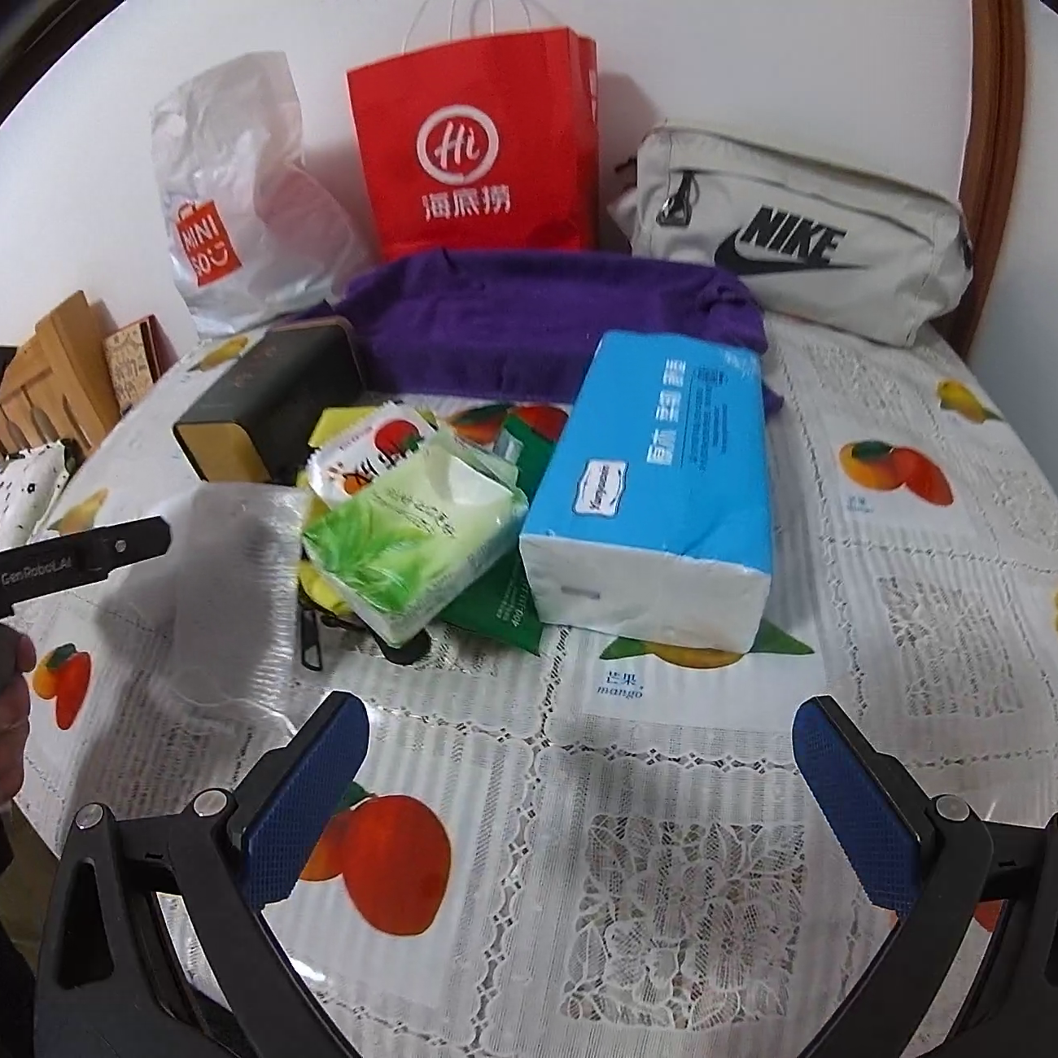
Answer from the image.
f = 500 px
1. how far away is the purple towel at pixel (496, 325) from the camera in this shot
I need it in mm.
383 millimeters.
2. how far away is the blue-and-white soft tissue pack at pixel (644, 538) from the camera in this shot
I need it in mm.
163 millimeters.
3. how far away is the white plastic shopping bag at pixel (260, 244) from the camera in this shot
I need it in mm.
357 millimeters.
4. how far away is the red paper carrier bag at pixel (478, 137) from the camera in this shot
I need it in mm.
342 millimeters.
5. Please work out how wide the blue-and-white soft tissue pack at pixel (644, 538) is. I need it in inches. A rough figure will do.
3 inches.
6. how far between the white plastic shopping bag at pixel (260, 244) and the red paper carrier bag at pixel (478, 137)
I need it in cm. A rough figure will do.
24 centimeters.
